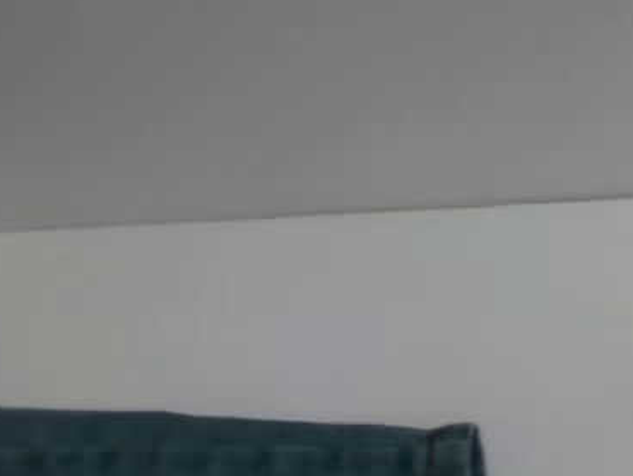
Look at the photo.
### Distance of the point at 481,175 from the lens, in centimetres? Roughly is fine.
Approximately 48 cm.

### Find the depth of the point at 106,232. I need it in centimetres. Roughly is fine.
Approximately 52 cm.

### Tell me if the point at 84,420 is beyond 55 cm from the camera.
no

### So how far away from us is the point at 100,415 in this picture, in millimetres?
It's 421 mm away.

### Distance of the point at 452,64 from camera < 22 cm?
no

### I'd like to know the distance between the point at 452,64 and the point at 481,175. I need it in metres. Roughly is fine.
That's roughly 0.07 m.

